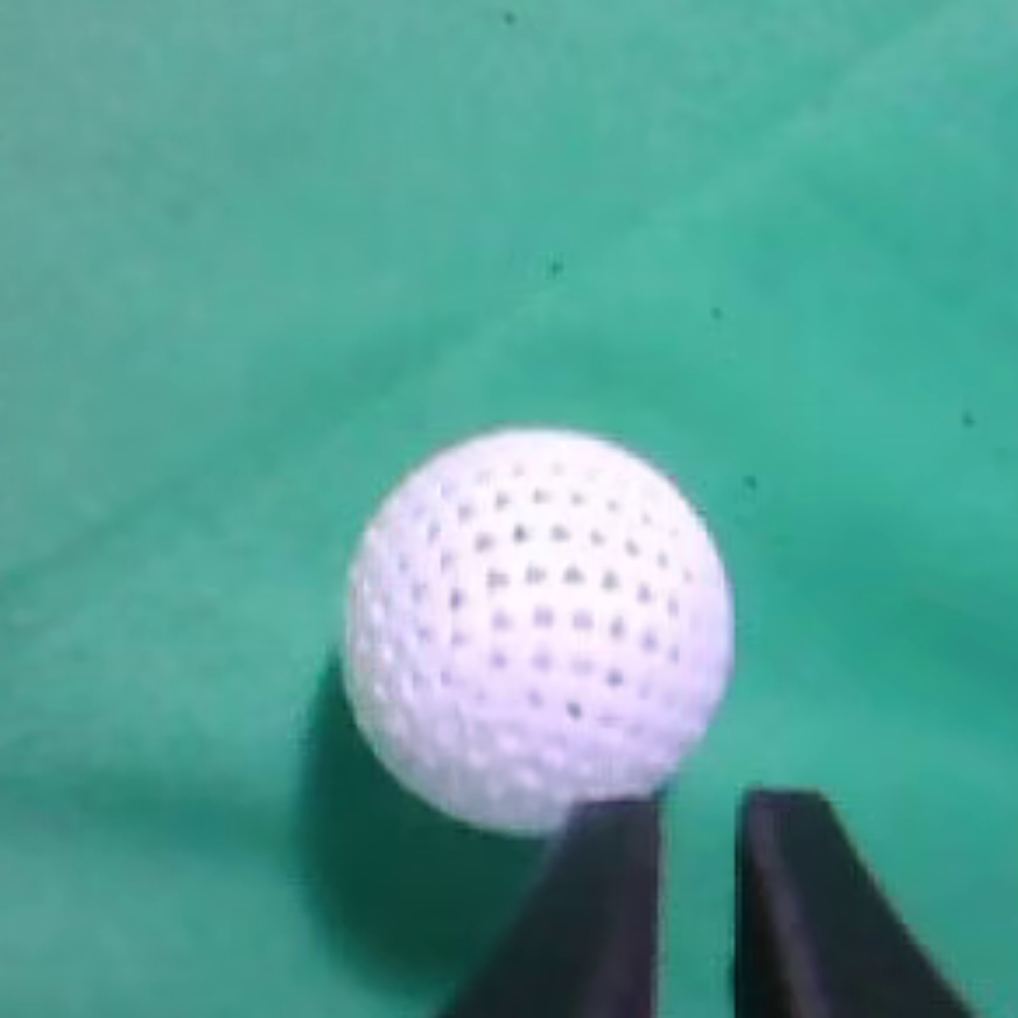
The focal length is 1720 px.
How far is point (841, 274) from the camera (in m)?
0.204
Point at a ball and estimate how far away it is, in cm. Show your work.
Position in the image: (533, 592)
Endpoints: (347, 695), (718, 559)
Size in the image = sqrt((718 - 347)^2 + (695 - 559)^2) = 395 px
Actual size: about 3.9 cm
Depth = focal length * actual size / size in the image = 1720 * 3.9 / 395 = 17.0 cm
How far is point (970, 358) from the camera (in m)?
0.206
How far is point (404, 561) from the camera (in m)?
0.164
